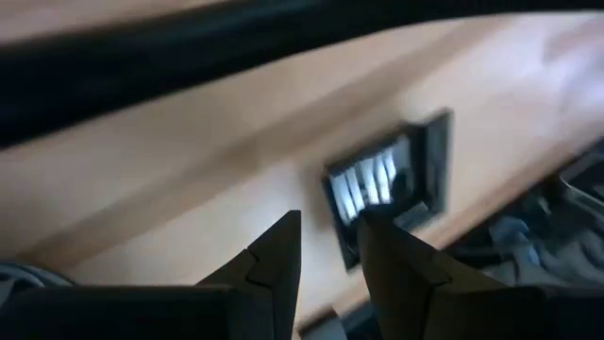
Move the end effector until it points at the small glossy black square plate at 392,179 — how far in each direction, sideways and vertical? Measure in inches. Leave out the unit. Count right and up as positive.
[1.2, 0.1]
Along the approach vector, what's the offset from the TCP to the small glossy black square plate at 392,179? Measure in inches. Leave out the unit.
1.5
